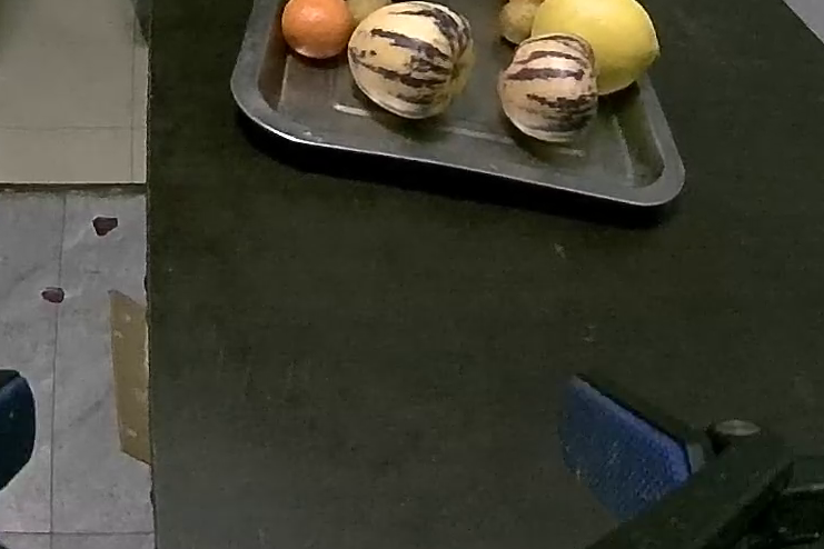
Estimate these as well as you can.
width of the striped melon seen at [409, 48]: 5 cm.
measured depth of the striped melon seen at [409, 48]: 33 cm.
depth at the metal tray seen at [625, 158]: 37 cm.
